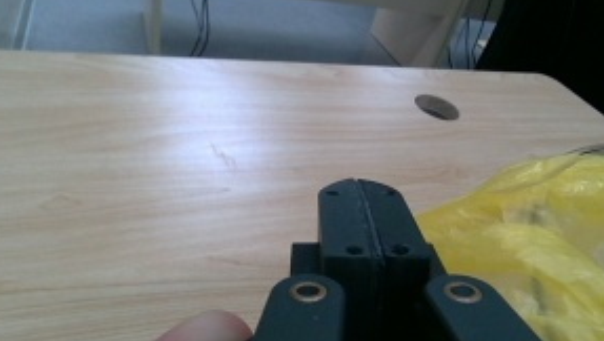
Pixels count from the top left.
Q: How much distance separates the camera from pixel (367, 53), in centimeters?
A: 213.4 centimeters
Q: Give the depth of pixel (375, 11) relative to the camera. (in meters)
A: 2.531 meters
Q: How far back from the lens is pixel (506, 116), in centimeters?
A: 49.9 centimeters
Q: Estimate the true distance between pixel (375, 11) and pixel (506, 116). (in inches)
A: 86.4 inches
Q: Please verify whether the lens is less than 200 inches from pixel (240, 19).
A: yes
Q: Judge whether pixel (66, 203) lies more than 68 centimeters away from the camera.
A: no
